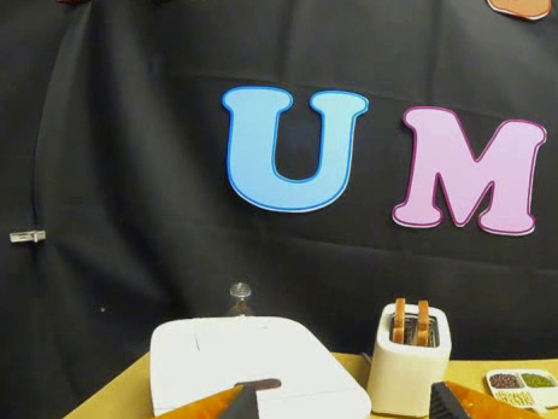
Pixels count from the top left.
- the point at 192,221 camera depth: 34 inches.
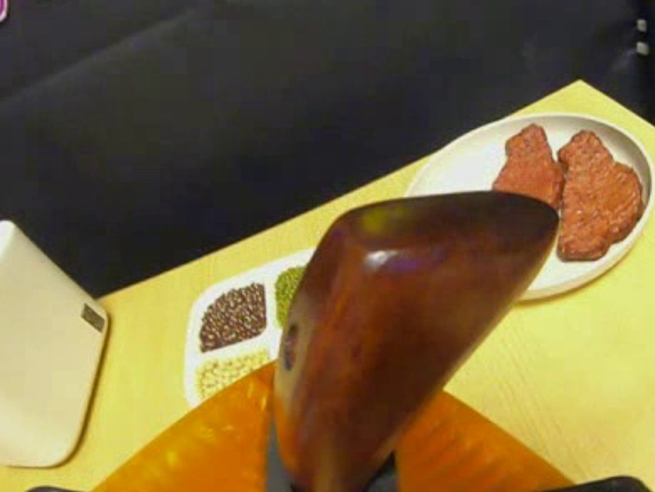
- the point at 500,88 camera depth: 26 inches.
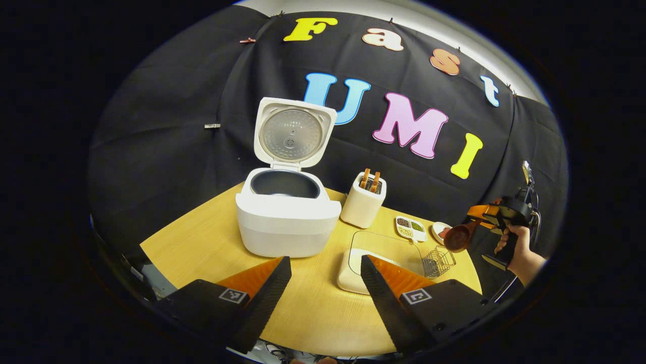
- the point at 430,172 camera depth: 28 inches.
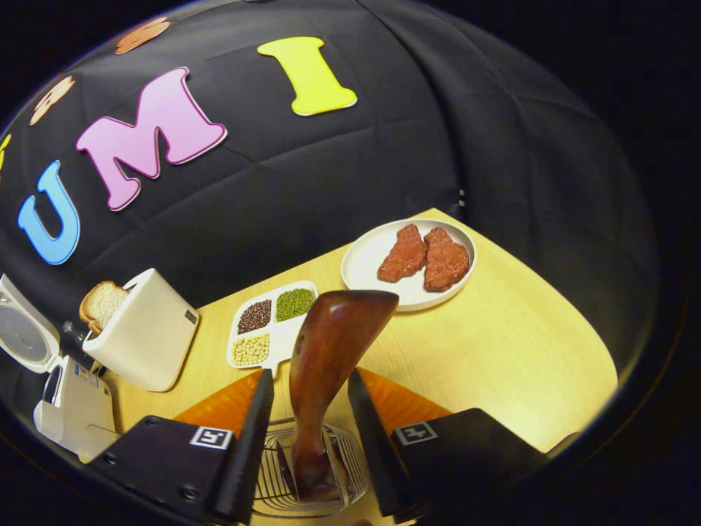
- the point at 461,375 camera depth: 7 inches.
